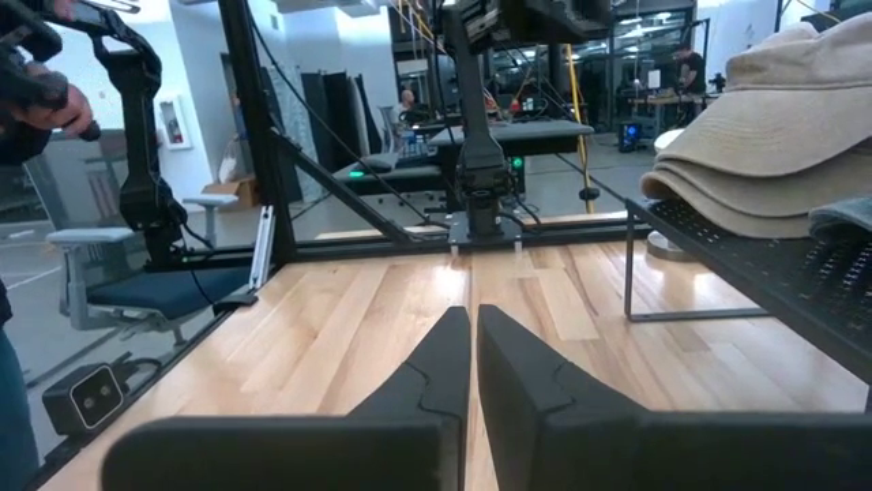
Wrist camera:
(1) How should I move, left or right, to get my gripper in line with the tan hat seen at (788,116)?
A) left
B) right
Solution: B) right
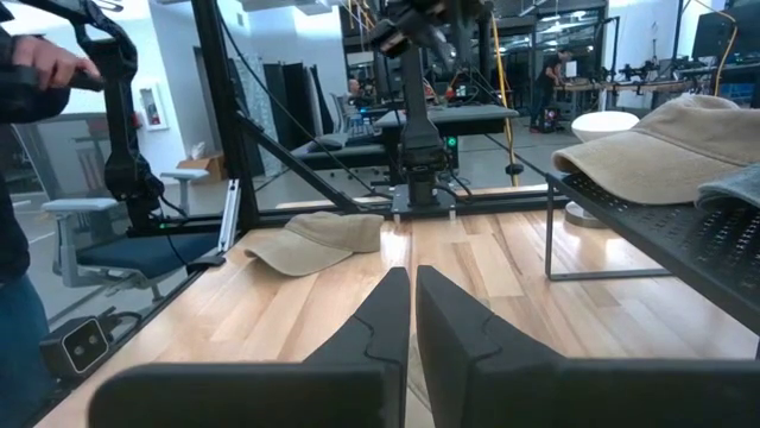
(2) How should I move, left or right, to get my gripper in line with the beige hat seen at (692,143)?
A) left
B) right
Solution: B) right
